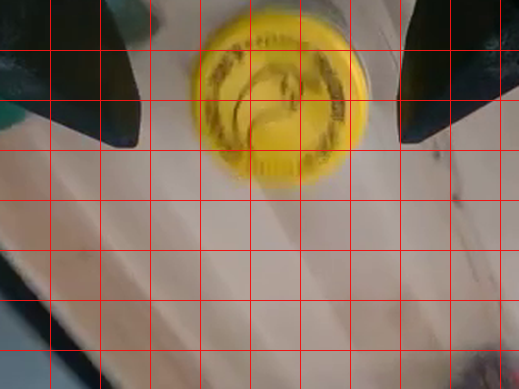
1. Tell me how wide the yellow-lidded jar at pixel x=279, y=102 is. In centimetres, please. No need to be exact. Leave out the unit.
5
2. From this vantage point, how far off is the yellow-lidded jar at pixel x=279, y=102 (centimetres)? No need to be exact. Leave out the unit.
15
